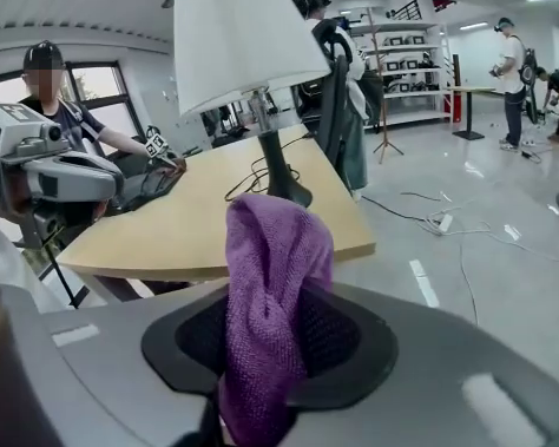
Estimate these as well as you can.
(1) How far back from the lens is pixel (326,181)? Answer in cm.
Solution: ~35.7 centimeters.
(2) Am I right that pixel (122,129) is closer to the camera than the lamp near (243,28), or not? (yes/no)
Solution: No.
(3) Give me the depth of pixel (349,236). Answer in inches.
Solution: ~9.1 inches.
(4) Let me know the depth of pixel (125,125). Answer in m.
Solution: ~1.982 meters.
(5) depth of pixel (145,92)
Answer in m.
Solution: ~1.869 meters.
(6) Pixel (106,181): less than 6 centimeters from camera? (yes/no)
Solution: No.
